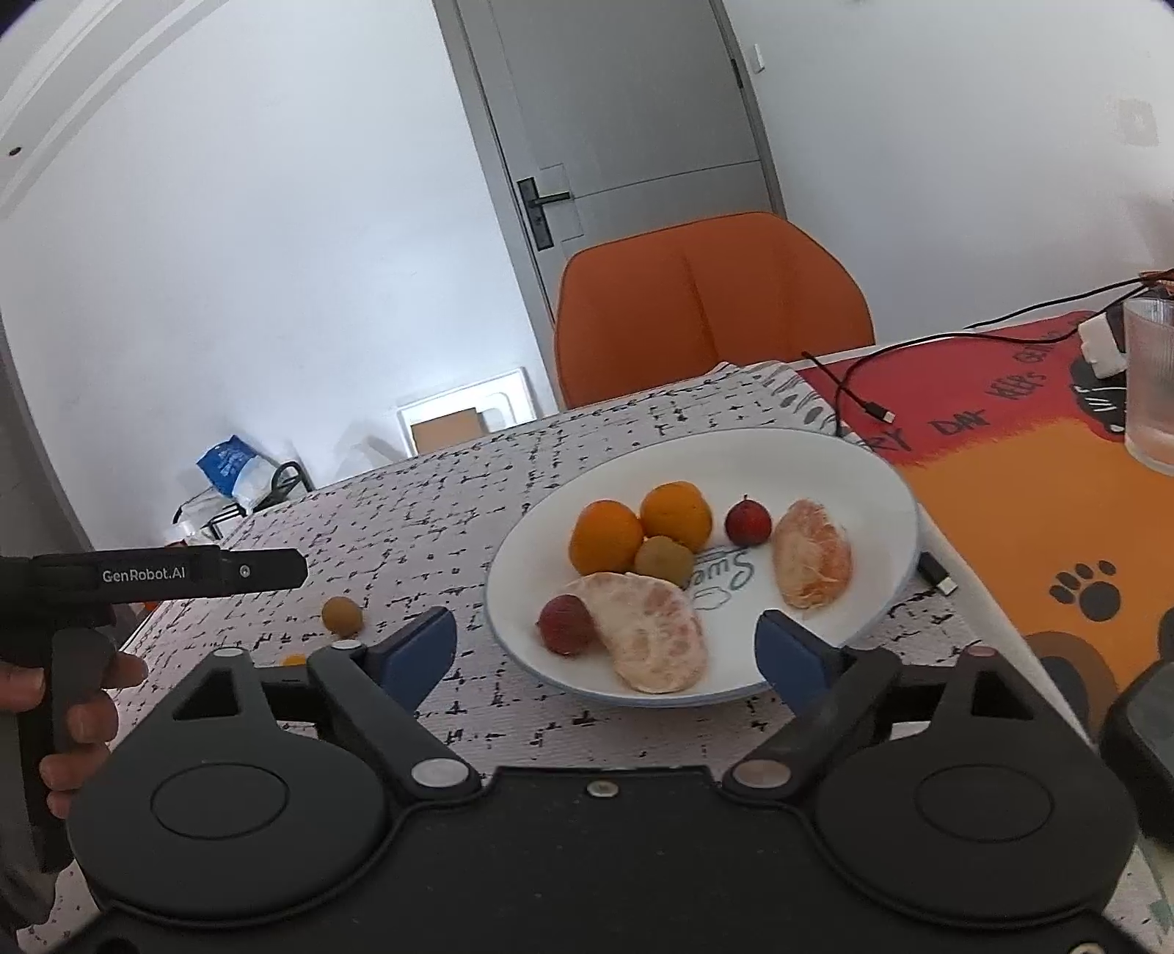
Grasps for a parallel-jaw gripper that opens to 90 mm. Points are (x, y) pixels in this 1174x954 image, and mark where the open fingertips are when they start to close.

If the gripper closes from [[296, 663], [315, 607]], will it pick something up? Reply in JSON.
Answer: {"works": false, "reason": "misses"}

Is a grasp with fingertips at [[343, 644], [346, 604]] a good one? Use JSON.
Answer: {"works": true}

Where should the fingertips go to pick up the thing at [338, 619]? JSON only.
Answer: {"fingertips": [[335, 653], [354, 596]]}

